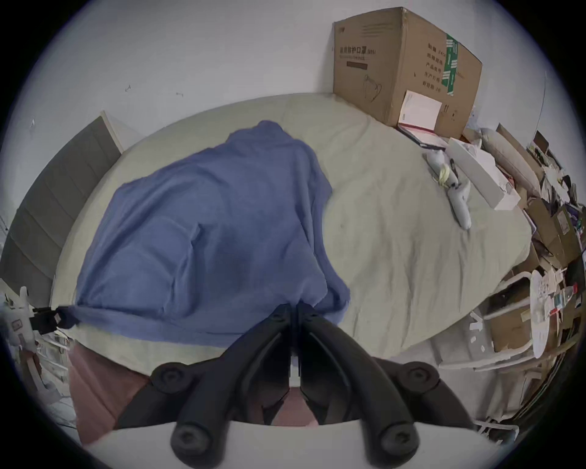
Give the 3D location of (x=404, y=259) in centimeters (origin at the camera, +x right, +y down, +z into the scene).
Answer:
(15.4, 3.4, 20.6)

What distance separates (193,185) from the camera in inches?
11.12

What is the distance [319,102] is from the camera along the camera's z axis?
633 mm

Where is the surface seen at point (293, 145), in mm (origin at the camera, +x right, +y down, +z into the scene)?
(1, -186, 333)

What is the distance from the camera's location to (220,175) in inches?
11.40

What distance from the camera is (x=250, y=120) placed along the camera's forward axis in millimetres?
520

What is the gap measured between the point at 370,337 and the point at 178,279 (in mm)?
249

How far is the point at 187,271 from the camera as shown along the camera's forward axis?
20.1 cm

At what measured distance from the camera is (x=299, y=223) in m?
0.239

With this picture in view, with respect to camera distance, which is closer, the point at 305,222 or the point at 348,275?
the point at 348,275

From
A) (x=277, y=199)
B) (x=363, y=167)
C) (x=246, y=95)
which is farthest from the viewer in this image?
(x=246, y=95)

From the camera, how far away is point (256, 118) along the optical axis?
52.3cm

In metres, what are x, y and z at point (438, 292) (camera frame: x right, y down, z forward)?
(0.200, 0.079, 0.174)

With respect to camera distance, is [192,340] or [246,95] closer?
[192,340]

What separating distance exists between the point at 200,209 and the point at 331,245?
21.3 centimetres

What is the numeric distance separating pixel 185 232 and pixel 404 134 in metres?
0.687

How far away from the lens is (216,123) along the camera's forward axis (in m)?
0.548

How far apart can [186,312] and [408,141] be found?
0.672m

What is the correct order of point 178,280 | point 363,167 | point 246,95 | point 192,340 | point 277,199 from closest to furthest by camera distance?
point 192,340
point 178,280
point 277,199
point 363,167
point 246,95

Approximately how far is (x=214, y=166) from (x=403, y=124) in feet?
2.163

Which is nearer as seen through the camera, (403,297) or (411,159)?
(403,297)

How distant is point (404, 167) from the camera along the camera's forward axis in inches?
13.00

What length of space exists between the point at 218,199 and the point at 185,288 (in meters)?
0.149
